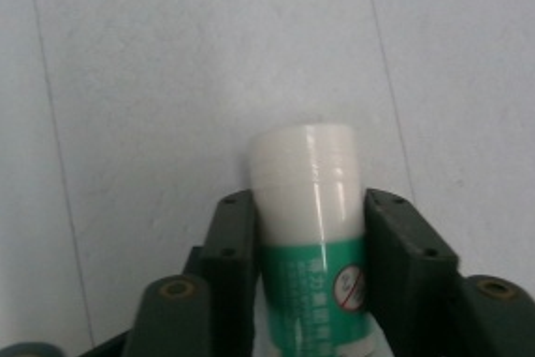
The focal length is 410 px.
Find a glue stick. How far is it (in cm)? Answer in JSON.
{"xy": [303, 156], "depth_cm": 8.5}
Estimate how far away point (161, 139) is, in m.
0.11
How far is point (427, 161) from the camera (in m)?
0.11
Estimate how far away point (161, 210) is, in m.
0.11
